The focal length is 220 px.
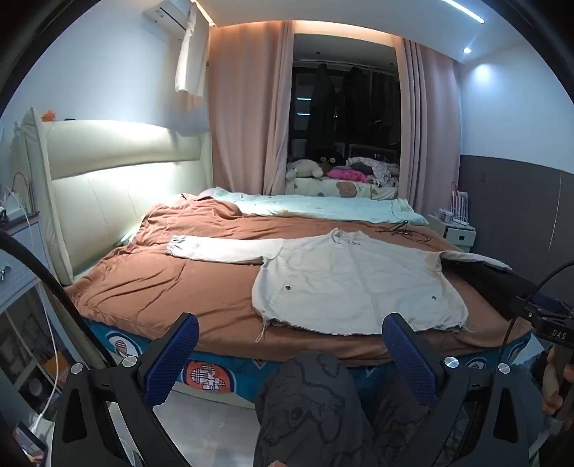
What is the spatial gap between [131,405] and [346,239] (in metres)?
1.086

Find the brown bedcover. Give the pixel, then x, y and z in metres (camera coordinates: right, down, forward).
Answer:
(179, 287), at (-0.327, 0.118, 0.595)

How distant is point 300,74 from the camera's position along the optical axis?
88.11 inches

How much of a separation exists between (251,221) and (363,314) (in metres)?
0.979

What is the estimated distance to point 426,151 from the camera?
1.682m

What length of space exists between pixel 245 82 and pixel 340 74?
50.38 inches

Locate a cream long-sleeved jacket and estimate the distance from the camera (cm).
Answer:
[355, 284], 66.2 cm

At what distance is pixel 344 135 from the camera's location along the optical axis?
223.1 centimetres

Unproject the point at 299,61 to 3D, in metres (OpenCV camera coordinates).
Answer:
(0.125, -2.320, 2.005)

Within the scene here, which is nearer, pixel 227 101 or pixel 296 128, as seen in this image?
pixel 227 101

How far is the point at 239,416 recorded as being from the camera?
58.1cm

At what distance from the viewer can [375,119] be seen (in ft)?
6.679

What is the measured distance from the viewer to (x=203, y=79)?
4.408 feet

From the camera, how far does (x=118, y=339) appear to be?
45.4cm

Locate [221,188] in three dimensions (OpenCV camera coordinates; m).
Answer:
(-0.623, -0.557, 1.925)

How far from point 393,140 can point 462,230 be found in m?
1.226

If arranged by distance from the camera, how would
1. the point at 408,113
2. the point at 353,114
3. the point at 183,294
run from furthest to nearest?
the point at 353,114
the point at 408,113
the point at 183,294

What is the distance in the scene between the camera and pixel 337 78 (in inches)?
81.96

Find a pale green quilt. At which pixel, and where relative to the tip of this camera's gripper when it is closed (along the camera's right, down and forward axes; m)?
[323, 207], offset (0.247, -0.329, 1.410)

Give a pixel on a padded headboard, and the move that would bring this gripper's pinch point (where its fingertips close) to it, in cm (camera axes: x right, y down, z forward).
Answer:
[108, 180], offset (-83.5, -35.0, 59.1)

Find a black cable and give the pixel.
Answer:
[402,230]

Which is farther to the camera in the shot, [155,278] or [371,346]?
[155,278]
